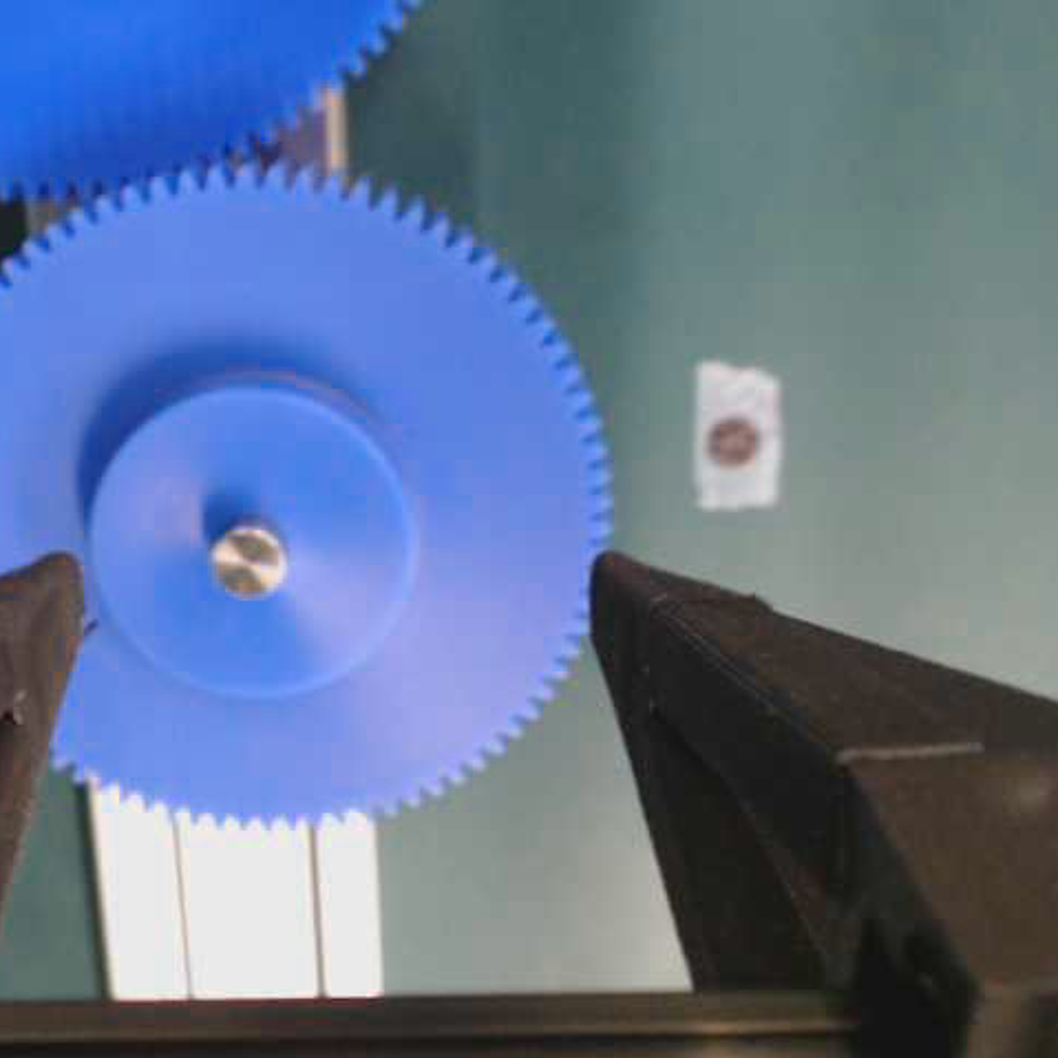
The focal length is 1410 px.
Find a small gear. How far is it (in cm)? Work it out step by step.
Position in the image: (305, 431)
Endpoints: (64, 221), (475, 769)
Size in the image = √((475 − 64)² + (769 − 221)²) = 685 px
Physical size ≈ 12.4 cm
Depth = focal length × physical size ÷ size in the image = 1410 × 12.4 ÷ 685 = 25.5 cm
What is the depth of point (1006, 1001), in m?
0.081
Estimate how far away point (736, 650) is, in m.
0.121
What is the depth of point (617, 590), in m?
0.150
